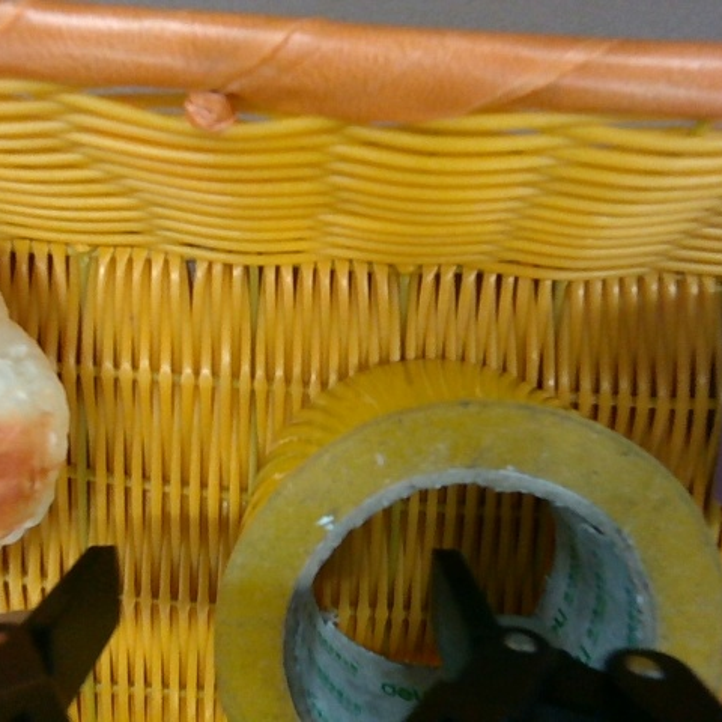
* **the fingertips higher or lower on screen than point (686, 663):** higher
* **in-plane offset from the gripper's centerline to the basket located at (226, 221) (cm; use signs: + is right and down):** [-1.0, -9.9]
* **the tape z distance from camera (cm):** 12.2
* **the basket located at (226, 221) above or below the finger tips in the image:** above
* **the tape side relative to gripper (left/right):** right
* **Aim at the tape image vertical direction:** up
